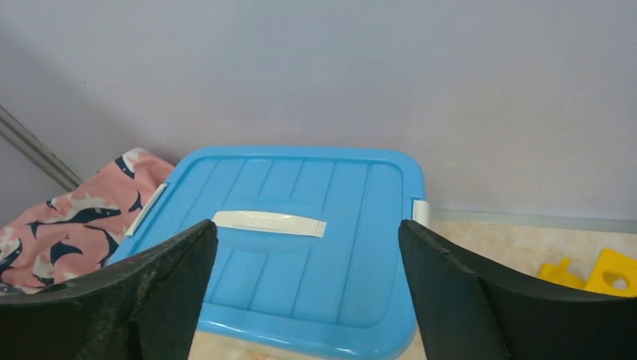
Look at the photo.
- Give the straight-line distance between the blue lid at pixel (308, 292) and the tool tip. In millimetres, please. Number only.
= 164
